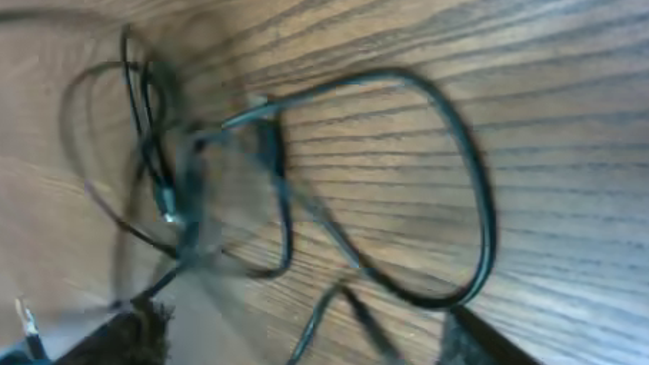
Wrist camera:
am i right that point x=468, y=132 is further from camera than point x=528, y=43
yes

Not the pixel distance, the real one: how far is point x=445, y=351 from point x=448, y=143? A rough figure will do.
Straight line: 10 centimeters.

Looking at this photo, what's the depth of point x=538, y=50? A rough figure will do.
Estimated at 15 centimeters.

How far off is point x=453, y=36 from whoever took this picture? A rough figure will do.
Looks like 16 centimeters.

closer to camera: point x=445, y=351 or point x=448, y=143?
Point x=445, y=351 is closer.

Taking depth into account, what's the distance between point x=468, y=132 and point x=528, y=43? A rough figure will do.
4 centimeters or so.

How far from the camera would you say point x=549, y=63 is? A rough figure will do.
The depth is 15 centimeters.

